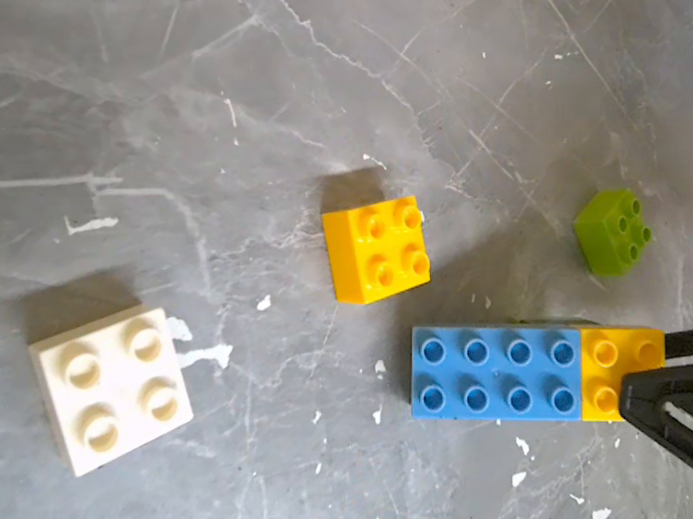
If you extend the line from the yellow square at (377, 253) through the blue brick at (481, 372) beyond the blue brick at (481, 372), does it keep heading right or left horizontally?
right

To close the gap between the yellow square and the green brick at (609, 222) by moving only the yellow square, which way should the arm slide it in the image, left or right?
right

To centre the green brick at (609, 222) in view, should the wrist camera pan right or left?
right

In a Cartesian frame with y pointing up over the image, would subtracting the y of the blue brick at (481, 372) from the y of the yellow square give a positive or negative number?
positive

